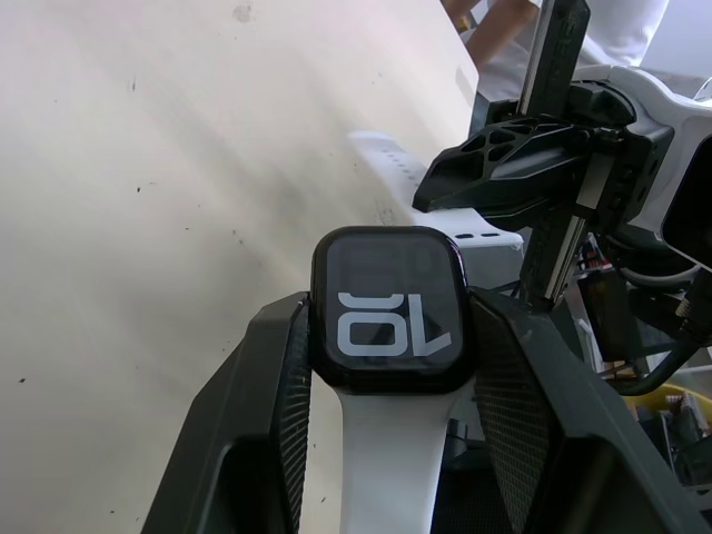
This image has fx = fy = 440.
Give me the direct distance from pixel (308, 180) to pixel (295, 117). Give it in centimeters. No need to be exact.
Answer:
4 cm.
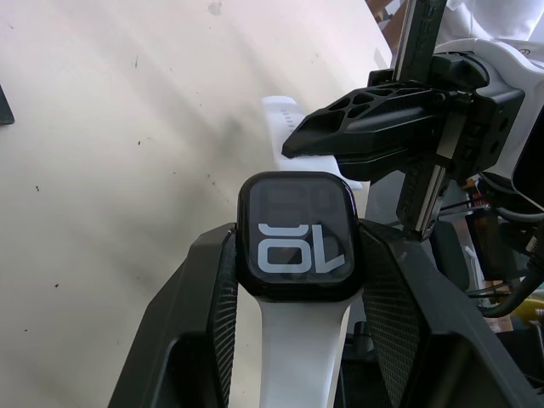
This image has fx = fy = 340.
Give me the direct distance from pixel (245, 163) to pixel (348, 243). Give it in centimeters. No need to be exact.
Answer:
14 cm.
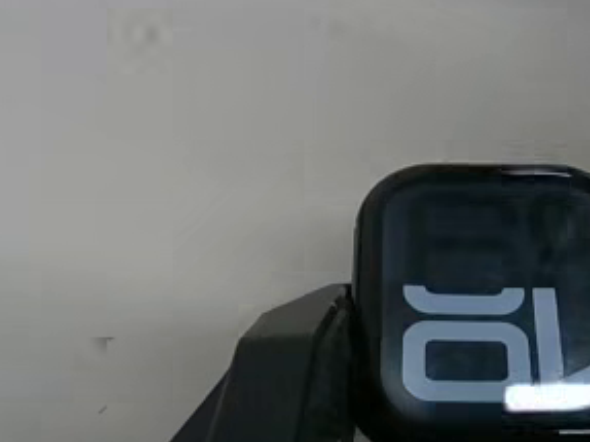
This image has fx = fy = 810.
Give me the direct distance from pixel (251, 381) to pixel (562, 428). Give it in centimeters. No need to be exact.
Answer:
3 cm.
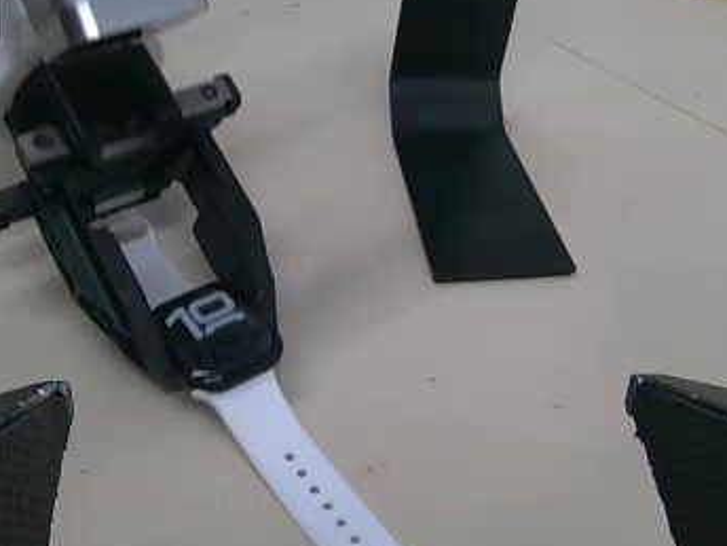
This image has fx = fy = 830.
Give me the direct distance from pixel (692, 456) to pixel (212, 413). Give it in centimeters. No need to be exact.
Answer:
20 cm.
